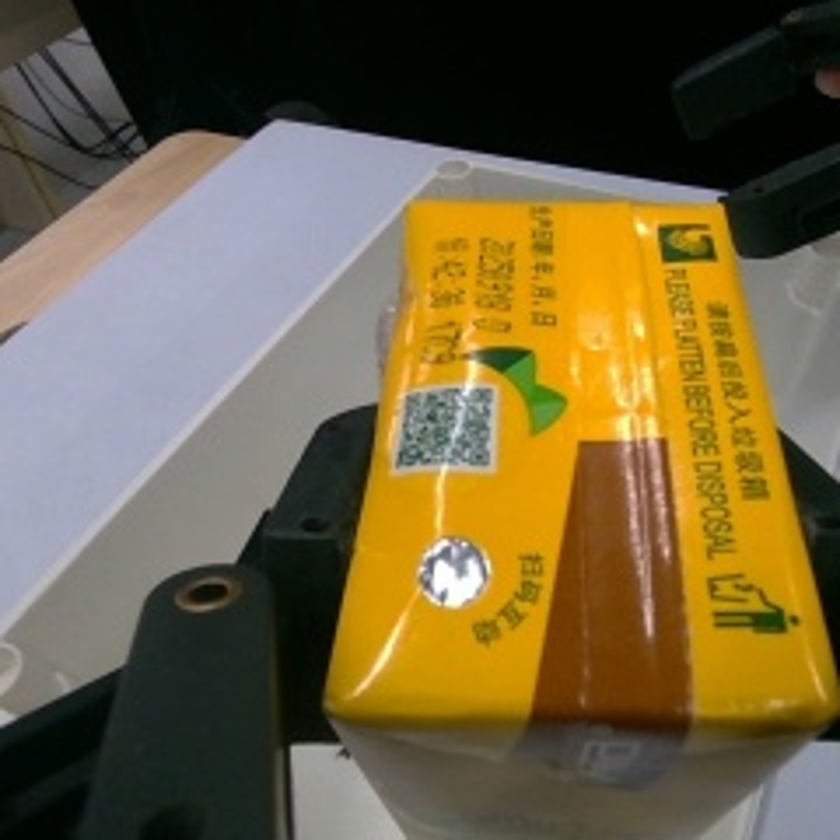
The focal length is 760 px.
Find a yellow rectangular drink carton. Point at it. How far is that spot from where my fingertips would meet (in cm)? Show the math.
Where the fingertips would meet: pixel (528, 470), depth ≈ 11.4 cm
Yellow rectangular drink carton: pixel (579, 474), depth ≈ 7.6 cm
Forward = object depth - fingertip depth = 7.6 - 11.4 = -3.8 cm
Right of the fingertips ≈ 0.2 cm
Down from the fingertips ≈ -0.2 cm
Distance = √(forward² + right² + down²) = √((-3.8)² + 0.2² + (-0.2)²) = 3.8 cm
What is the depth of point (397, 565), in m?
0.071
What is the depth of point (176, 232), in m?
0.484
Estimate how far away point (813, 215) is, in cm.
21.5
